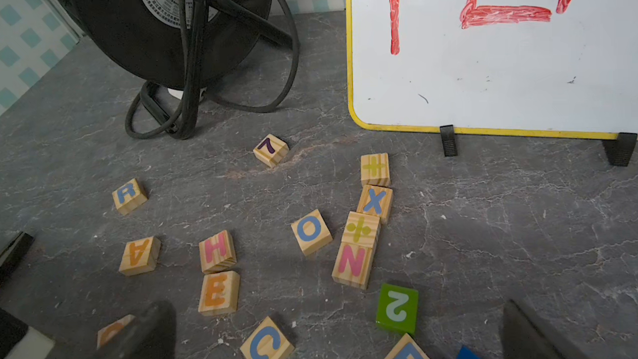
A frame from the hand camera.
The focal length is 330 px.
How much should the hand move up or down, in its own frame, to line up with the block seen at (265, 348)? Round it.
The gripper should go 17 cm down.
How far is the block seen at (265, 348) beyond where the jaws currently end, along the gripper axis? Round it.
That'd be 10 cm.
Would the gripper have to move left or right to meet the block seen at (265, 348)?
Hmm, left.
